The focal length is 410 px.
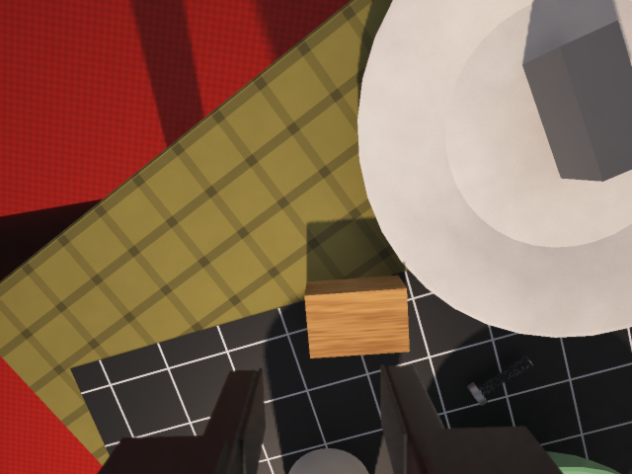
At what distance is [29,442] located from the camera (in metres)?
1.07

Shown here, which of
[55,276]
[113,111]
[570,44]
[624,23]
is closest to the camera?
[570,44]

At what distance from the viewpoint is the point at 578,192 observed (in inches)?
10.22

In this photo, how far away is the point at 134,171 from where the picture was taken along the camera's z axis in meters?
0.93

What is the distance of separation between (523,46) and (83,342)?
34.9 cm

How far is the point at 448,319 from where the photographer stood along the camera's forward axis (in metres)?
0.28

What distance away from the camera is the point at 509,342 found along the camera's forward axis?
0.930 feet

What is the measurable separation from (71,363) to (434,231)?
270 mm

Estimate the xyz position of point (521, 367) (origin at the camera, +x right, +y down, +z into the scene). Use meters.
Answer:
(0.139, 0.089, 0.276)

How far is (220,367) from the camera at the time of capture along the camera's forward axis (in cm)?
29.1

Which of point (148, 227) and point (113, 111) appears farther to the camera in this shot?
point (113, 111)

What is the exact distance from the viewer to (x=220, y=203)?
27.0cm

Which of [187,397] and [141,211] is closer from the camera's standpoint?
[141,211]

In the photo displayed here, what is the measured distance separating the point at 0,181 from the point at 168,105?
436mm

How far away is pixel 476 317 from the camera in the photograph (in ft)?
0.85

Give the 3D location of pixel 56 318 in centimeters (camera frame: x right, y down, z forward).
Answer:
(-18.3, 5.7, 28.7)

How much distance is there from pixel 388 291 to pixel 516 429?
182mm
